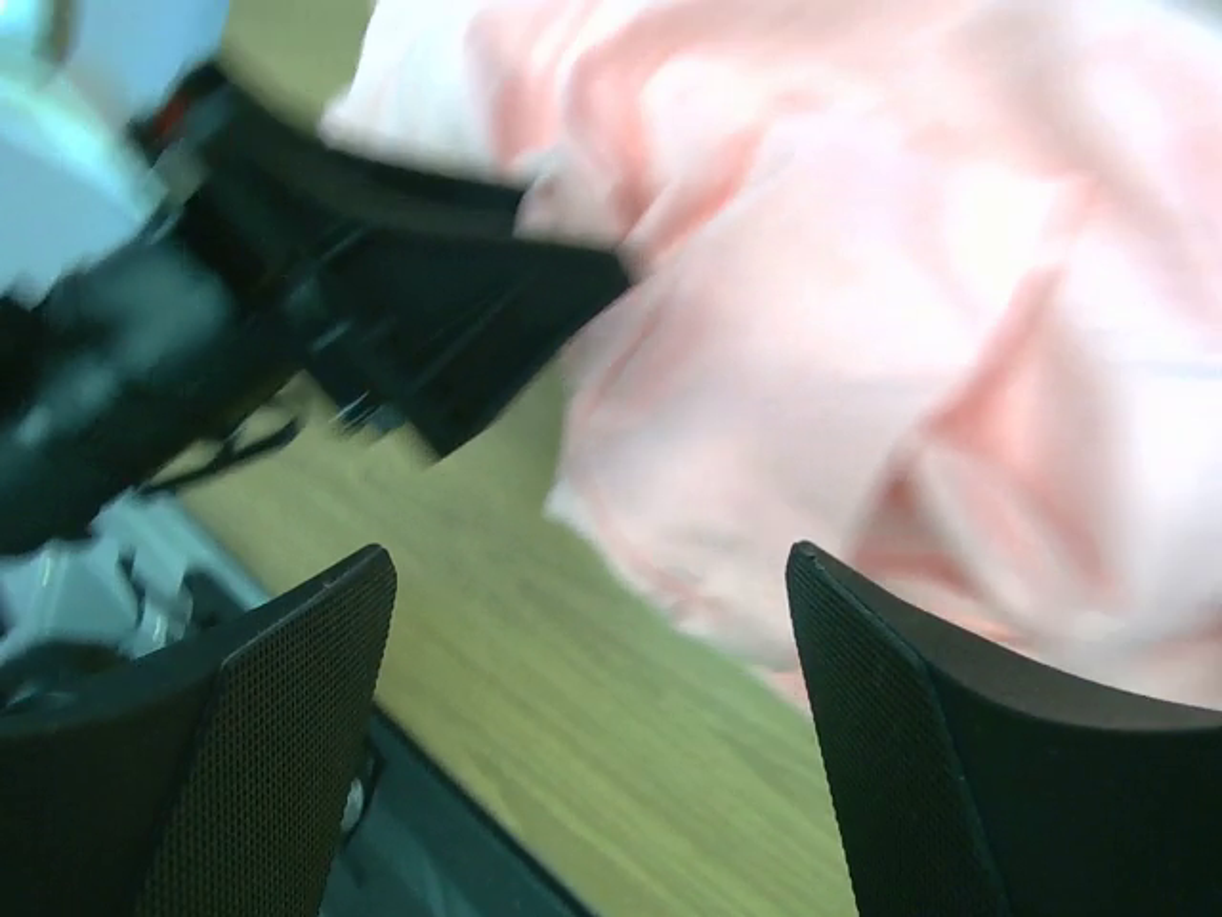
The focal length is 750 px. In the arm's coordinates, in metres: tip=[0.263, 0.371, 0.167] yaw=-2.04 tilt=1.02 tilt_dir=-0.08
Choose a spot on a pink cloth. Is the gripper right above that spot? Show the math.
Pink cloth: pixel (913, 342)
Going straight down, the gripper lands at: (748, 536)
Gap right in the picture ~ 0.044 m
Gap up in the picture ~ 0.058 m
Picture right, in the arm's axes = (cos(yaw), sin(yaw)) = (cos(-2.04), sin(-2.04)) = (-0.452, -0.892)
Picture up, in the arm's axes = (-sin(yaw), cos(yaw)) = (0.892, -0.452)
Move = gap right * picture right + gap up * picture up = 0.044 * (-0.452, -0.892) + 0.058 * (0.892, -0.452) = (0.032, -0.065) m
Target = tip + move = (0.263, 0.371) + (0.032, -0.065) = (0.295, 0.306) m
Distance to move = sqrt(0.032**2 + (-0.065)**2) = 0.072 m
Lined up (within 0.02 m)? 0.072 >= 0.02, so no
